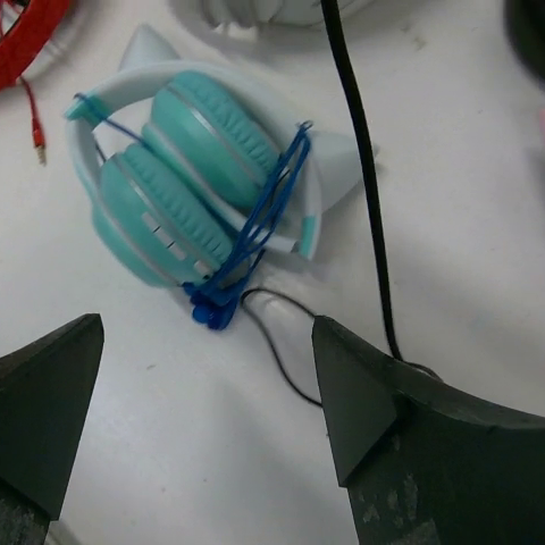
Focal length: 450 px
Measured along the approach axis, the fingertips are short of the teal cat-ear headphones at (x=203, y=161) by 10.9 centimetres.
Laterally, the teal cat-ear headphones at (x=203, y=161) lies away from the gripper tips by 0.4 centimetres left.
The earcup at (x=224, y=150) lies roughly 11.1 centimetres from the fingertips.
